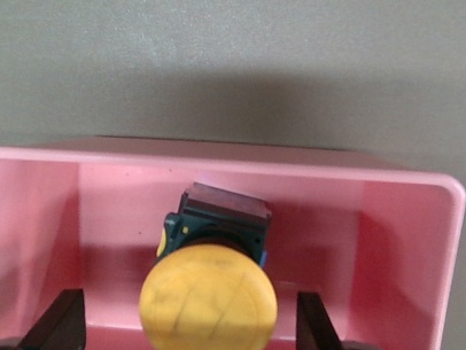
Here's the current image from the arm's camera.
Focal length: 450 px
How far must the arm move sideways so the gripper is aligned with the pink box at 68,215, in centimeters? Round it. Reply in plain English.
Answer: The left/right displacement of the pink box at 68,215 relative to the tool tip is 6 centimeters to the left.
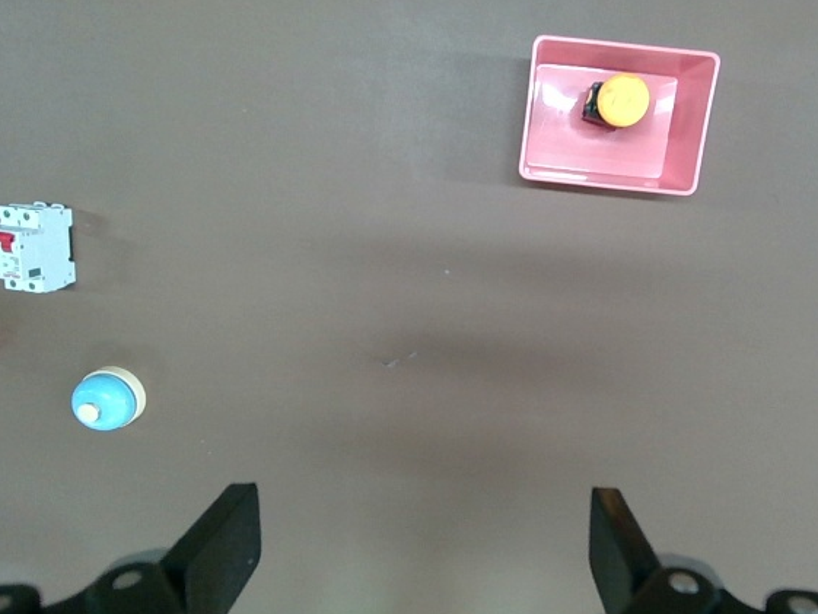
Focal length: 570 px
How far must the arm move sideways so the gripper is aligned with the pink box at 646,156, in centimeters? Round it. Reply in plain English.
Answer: The left/right displacement of the pink box at 646,156 relative to the tool tip is 18 centimeters to the right.
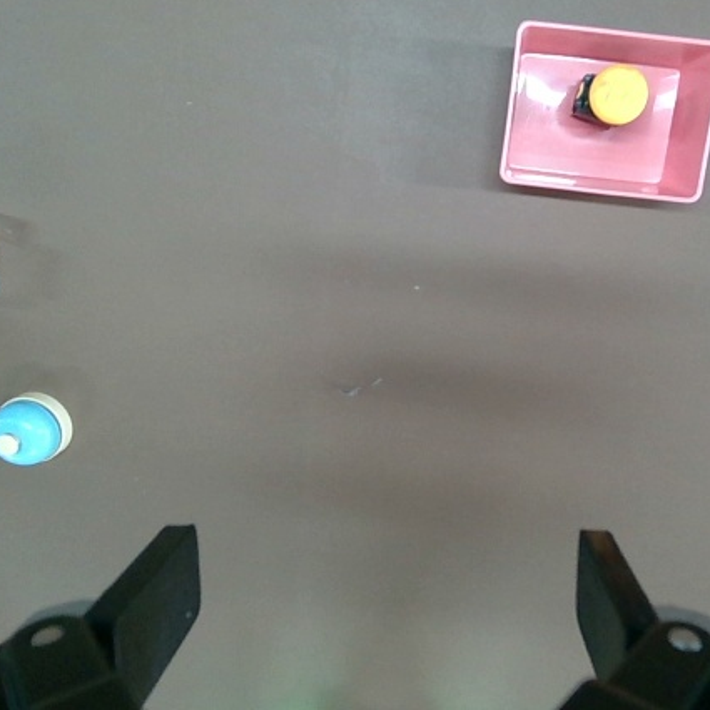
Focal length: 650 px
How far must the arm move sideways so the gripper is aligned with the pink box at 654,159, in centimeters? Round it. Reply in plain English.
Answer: The left/right displacement of the pink box at 654,159 relative to the tool tip is 19 centimeters to the right.
